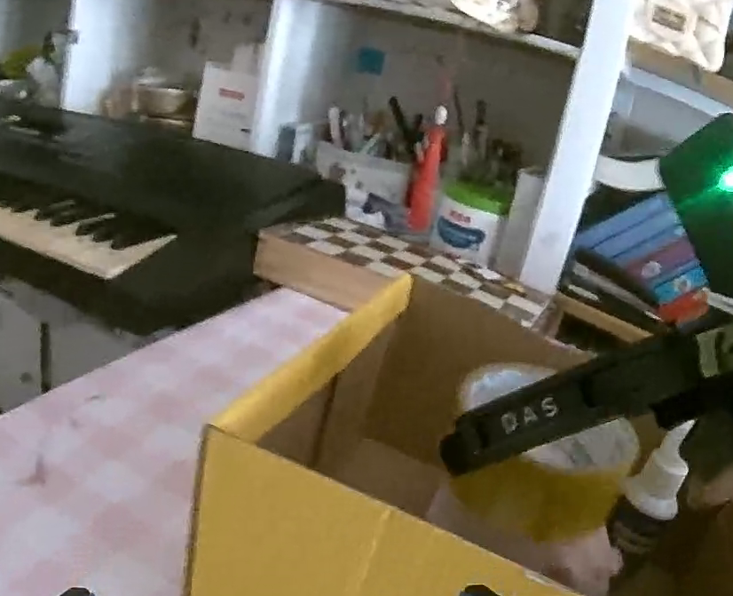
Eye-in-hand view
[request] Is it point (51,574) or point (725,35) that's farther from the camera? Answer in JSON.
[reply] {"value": "point (725,35)"}
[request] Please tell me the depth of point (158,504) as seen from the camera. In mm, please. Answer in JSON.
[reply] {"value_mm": 315}
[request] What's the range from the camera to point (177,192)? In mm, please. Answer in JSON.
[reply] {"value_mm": 715}
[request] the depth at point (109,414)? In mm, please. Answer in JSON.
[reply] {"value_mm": 377}
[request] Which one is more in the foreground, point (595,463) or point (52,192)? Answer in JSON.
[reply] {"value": "point (595,463)"}
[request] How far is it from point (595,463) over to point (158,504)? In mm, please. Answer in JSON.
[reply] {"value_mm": 216}
